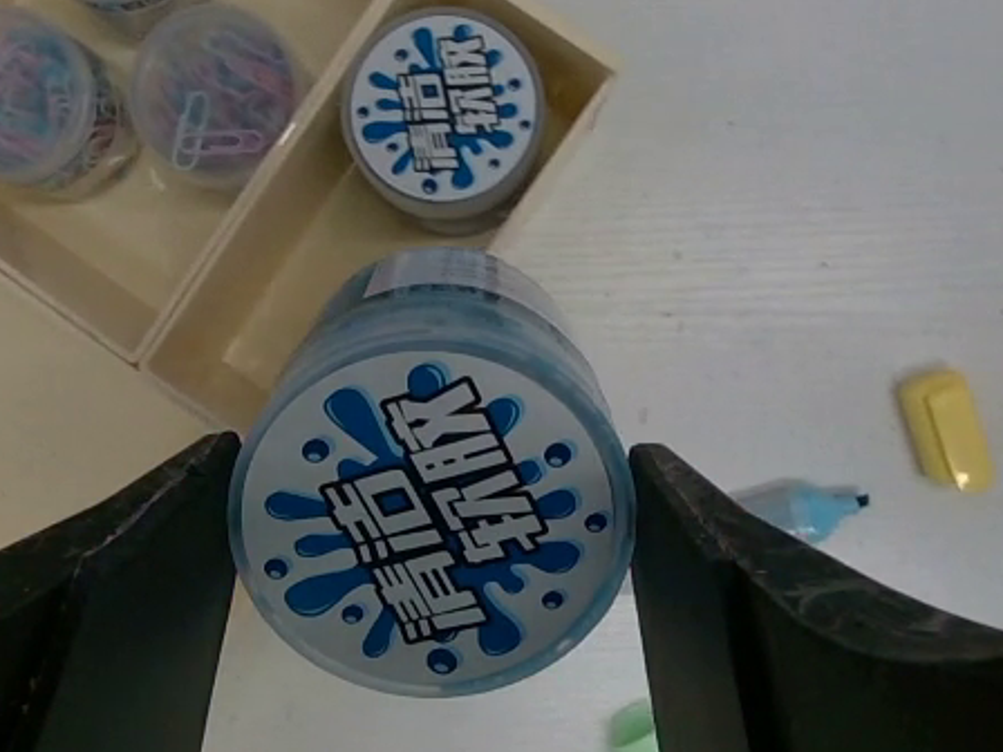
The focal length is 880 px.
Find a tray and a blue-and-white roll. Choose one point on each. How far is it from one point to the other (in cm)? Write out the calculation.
Tray: pixel (592, 83), depth ≈ 27.9 cm
Blue-and-white roll: pixel (430, 489), depth ≈ 13.4 cm
Difference in the image plane ≈ 11.7 cm
Depth difference = 27.9 - 13.4 = 14.5 cm
Total distance = √(difference in the image plane² + depth difference²) = √(11.7² + 14.5²) = 18.6 cm
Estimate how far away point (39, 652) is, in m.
0.078
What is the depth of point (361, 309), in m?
0.147
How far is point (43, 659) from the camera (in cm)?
7.9
